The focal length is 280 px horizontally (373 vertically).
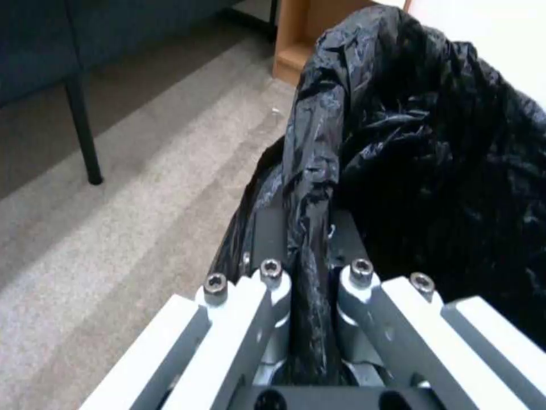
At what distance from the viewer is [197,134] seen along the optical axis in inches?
29.90

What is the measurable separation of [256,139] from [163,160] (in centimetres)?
26.0

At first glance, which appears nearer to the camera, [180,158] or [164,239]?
[164,239]

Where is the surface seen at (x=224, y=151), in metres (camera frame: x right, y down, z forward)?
(-0.123, -0.103, 0.732)

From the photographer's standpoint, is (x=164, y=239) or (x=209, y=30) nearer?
(x=164, y=239)

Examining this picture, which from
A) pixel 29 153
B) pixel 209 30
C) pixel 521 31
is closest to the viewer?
pixel 29 153

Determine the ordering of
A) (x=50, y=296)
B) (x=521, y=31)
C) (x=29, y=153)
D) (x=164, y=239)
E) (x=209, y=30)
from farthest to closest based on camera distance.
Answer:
(x=209, y=30) → (x=521, y=31) → (x=29, y=153) → (x=164, y=239) → (x=50, y=296)

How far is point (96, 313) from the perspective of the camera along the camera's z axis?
42.4cm

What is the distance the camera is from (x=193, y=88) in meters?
0.90

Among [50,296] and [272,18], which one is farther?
[272,18]

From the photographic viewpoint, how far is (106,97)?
0.78 meters

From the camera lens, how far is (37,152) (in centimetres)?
60.5

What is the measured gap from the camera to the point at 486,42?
3.295 feet

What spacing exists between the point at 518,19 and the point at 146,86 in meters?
1.25

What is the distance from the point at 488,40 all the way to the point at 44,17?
1.29m

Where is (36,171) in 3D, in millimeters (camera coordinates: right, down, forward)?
(-486, -50, 572)

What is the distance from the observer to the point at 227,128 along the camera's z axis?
0.80 metres

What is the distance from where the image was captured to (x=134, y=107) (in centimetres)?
77.9

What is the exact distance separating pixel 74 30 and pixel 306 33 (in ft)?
3.17

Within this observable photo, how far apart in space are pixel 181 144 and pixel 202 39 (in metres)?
0.61

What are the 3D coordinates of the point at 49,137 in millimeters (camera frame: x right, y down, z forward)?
(-513, -115, 640)

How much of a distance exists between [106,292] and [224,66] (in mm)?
784

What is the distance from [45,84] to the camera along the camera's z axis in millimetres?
448
